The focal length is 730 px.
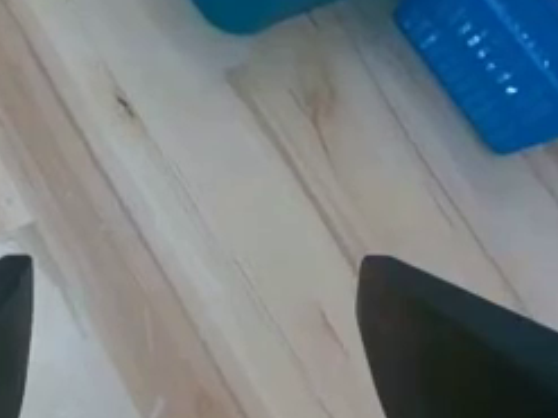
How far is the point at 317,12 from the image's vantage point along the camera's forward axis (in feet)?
1.216

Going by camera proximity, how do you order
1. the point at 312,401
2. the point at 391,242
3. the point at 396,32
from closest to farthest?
the point at 312,401 → the point at 391,242 → the point at 396,32

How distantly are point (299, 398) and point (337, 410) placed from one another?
1.6 centimetres

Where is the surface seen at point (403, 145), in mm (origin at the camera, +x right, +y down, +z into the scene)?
(56, -30, 363)

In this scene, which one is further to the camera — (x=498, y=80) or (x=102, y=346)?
(x=498, y=80)

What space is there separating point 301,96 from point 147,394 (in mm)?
156

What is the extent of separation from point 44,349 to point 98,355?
0.019 metres

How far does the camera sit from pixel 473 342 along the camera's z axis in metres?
0.085

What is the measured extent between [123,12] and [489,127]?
7.32 inches

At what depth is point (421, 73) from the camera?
38.9 cm

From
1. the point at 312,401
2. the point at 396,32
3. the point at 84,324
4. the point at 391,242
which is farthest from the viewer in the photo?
the point at 396,32

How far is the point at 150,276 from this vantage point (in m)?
0.272

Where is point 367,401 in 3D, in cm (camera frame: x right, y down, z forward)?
(3.2, 7.3, 29.9)

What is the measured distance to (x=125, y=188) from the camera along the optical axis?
0.922 ft

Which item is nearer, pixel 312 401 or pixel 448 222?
pixel 312 401

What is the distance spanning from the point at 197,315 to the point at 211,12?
138mm

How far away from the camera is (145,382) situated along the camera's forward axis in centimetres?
25.7

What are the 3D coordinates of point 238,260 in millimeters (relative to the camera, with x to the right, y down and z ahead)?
(-17, 20, 294)

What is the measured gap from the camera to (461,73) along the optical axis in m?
0.374

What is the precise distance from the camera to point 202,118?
312 mm

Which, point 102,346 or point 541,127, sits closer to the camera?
point 102,346

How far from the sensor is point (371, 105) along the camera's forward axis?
1.194 ft

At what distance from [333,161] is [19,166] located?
14.1 centimetres
